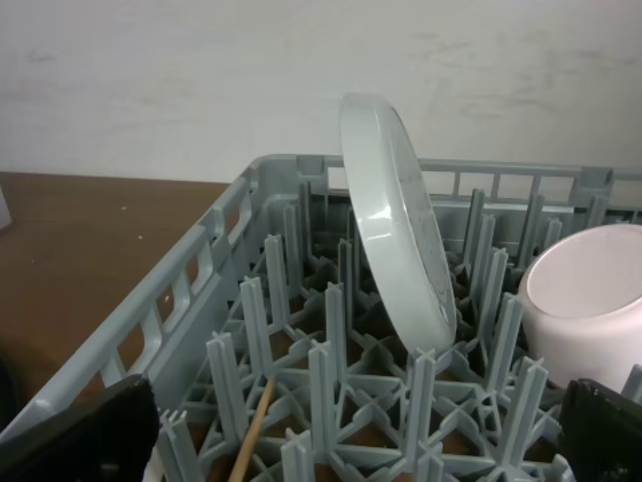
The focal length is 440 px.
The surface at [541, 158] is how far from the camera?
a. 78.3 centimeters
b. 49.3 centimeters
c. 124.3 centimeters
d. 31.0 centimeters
b. 49.3 centimeters
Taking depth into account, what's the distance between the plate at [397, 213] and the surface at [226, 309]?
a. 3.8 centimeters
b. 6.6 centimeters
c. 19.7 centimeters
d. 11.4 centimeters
c. 19.7 centimeters
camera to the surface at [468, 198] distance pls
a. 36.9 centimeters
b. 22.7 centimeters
a. 36.9 centimeters
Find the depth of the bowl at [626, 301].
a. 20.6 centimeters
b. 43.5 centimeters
a. 20.6 centimeters
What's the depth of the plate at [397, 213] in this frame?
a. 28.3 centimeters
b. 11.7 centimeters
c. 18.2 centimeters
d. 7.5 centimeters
c. 18.2 centimeters
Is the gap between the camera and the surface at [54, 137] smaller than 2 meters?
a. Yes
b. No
a. Yes
